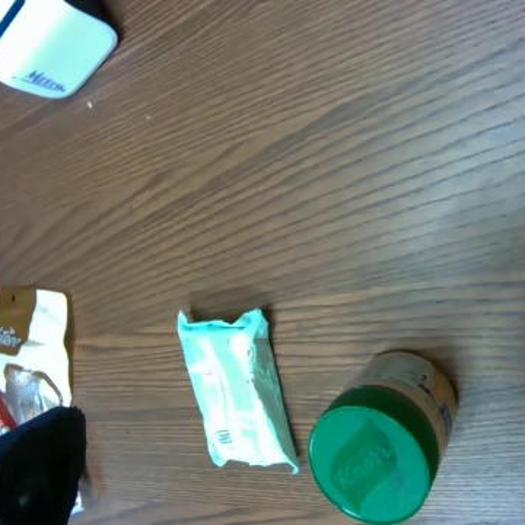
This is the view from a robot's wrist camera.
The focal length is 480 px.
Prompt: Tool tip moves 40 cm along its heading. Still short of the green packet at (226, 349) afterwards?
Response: No

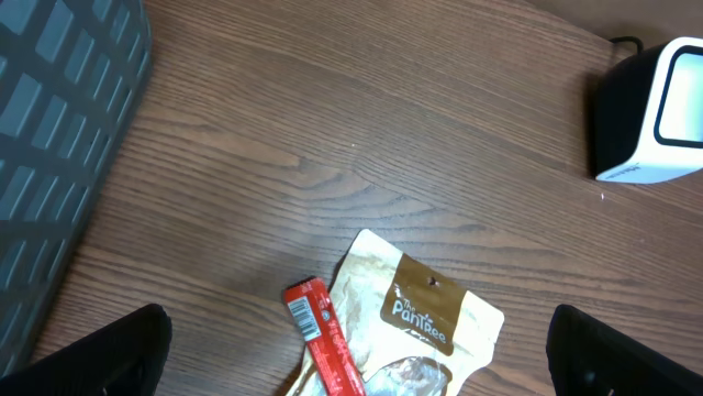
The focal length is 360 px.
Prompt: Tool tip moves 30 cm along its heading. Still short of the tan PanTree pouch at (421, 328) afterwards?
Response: No

